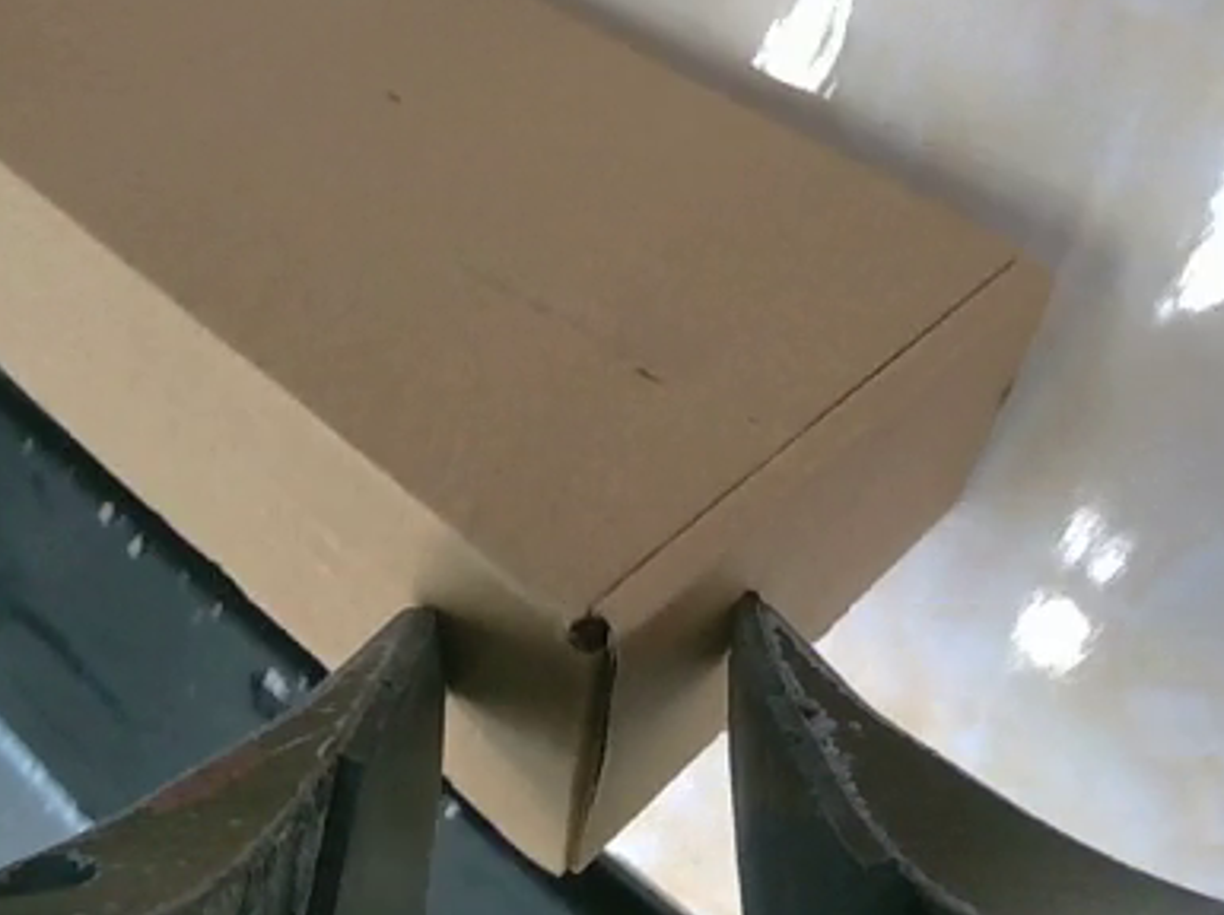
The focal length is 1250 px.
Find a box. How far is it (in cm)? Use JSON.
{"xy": [437, 300], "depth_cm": 15.5}
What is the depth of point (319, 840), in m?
0.085
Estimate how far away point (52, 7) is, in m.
0.195
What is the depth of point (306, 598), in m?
0.166
